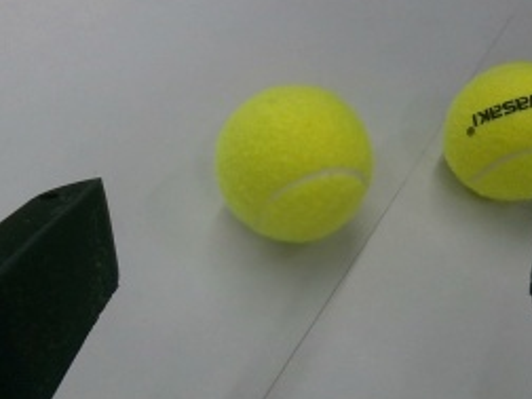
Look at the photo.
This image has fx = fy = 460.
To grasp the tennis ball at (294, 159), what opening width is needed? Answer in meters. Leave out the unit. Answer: 0.063
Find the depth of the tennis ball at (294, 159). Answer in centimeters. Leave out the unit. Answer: 16.8
